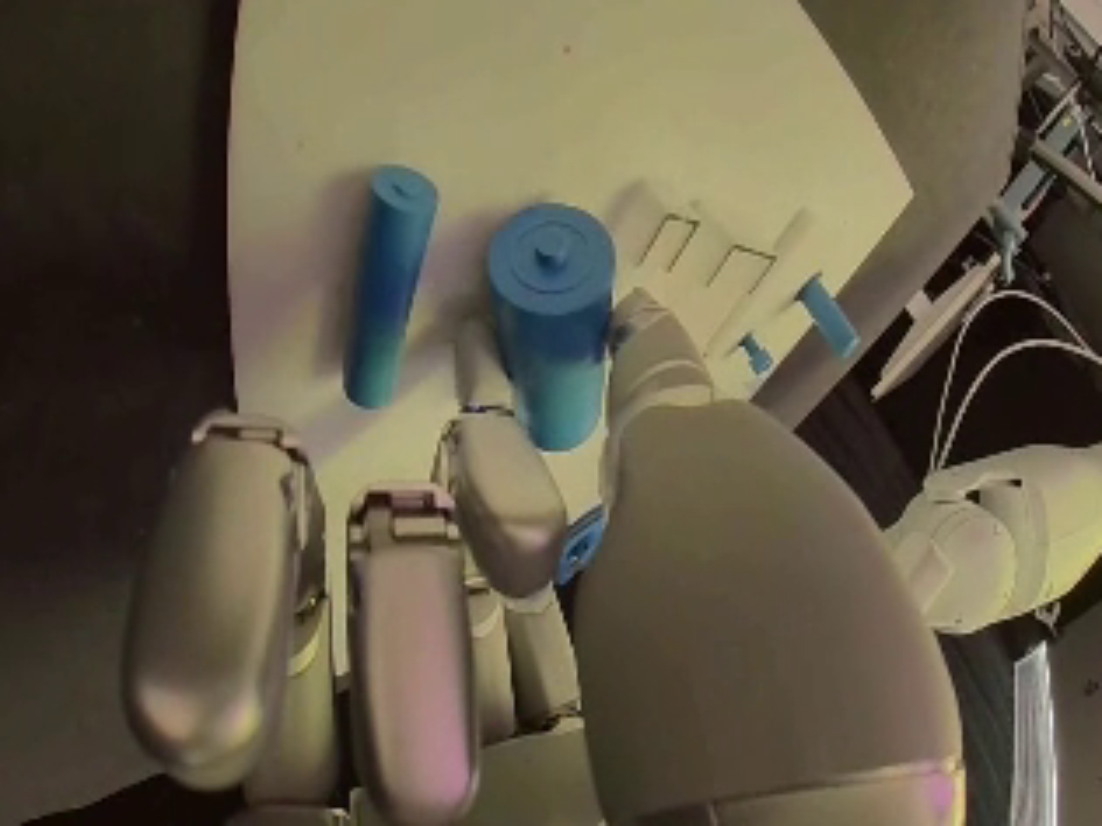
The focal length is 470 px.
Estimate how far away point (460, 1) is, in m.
0.07
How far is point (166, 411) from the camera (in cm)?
9.1
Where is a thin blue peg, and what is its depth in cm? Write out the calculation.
Pixel: (386, 278)
Edges: (369, 408), (406, 170)
Apparent span = √((406 - 369)² + (408 - 170)²) = 241 px
Physical span ≈ 5.0 cm
Distance from the camera = focal length × physical span / apparent span = 470 × 5.0 / 241 = 9.8 cm
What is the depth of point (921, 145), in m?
0.24
